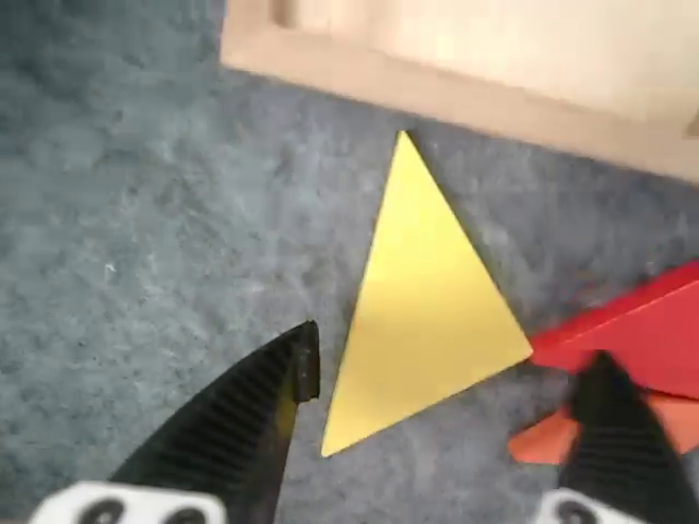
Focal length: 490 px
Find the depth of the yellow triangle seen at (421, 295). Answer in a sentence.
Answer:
As far as I can tell, the yellow triangle seen at (421, 295) is 0.139 meters from the camera.
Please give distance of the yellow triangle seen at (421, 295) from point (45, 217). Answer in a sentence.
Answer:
In the real scene, the yellow triangle seen at (421, 295) and point (45, 217) are separated by 0.102 meters, point to point.
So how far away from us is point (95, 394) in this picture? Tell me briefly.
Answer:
The z-distance from the camera to point (95, 394) is 0.150 meters.
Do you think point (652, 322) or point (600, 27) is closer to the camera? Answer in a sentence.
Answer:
In the comparison between point (652, 322) and point (600, 27), the closer to the camera is point (600, 27).
